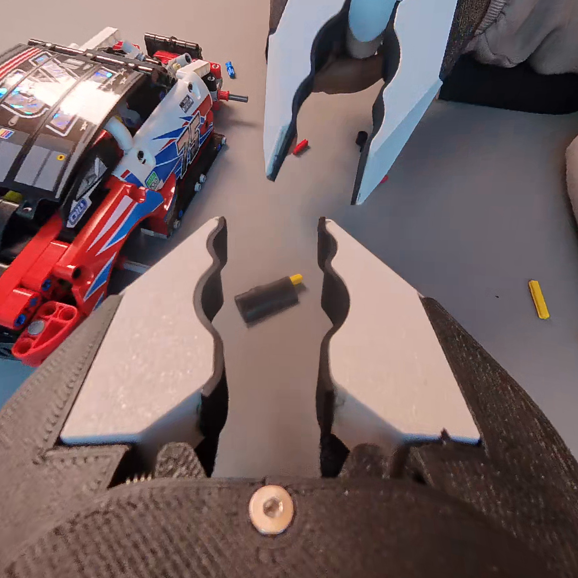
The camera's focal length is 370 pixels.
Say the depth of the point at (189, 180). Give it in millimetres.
About 227mm.

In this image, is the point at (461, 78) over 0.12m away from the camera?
Yes.

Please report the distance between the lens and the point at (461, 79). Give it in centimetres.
About 29.4cm.

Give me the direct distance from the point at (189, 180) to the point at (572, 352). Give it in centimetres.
About 23.8cm.

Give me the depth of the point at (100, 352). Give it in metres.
About 0.078m.

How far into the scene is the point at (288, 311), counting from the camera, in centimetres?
About 20.0cm.

